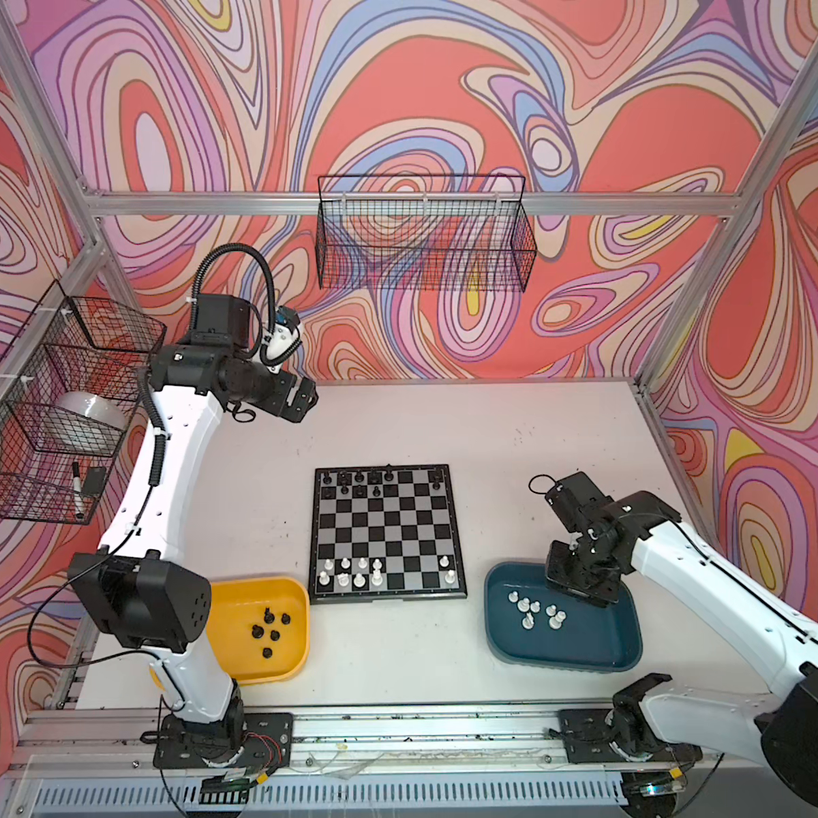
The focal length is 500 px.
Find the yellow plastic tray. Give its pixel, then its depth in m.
(258, 632), 0.842 m
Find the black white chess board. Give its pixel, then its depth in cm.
(380, 533), 95.6 cm
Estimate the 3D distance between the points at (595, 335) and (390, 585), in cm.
76.5
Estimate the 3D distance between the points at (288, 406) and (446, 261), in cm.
52.7
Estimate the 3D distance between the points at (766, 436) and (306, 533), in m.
0.85
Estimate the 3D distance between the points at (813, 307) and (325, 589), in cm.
92.0
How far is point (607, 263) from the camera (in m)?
1.05
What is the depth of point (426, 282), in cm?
108.6
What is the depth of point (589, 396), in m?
1.28
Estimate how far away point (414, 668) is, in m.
0.83
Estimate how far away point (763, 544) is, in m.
0.89
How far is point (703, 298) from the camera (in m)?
1.07
